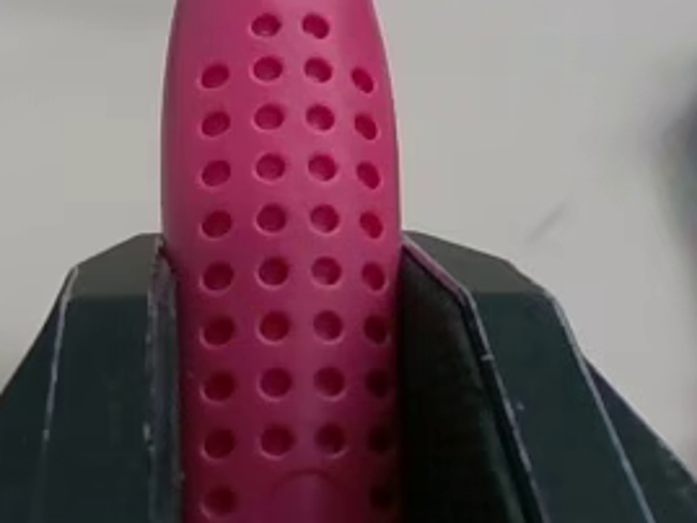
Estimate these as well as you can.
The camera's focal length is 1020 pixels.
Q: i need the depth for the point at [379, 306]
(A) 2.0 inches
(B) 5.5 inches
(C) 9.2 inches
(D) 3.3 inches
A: D
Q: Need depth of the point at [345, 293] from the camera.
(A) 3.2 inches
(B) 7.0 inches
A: A
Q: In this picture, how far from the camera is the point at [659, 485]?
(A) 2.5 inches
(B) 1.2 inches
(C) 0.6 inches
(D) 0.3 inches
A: A
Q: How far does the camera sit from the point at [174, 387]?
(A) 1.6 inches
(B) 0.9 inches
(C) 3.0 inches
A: C
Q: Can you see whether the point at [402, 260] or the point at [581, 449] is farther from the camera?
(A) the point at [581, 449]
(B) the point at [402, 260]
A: B
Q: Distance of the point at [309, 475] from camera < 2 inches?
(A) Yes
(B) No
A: B
